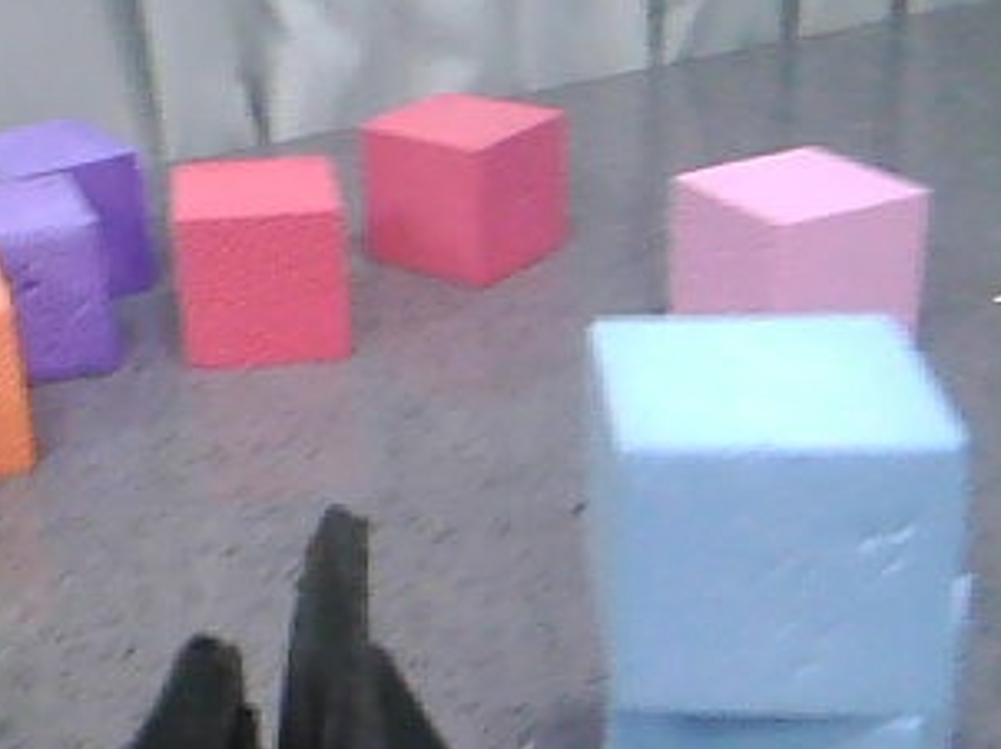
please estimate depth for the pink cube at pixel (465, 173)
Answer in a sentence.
Its depth is about 638 mm.
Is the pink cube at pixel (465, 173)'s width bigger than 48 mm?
yes
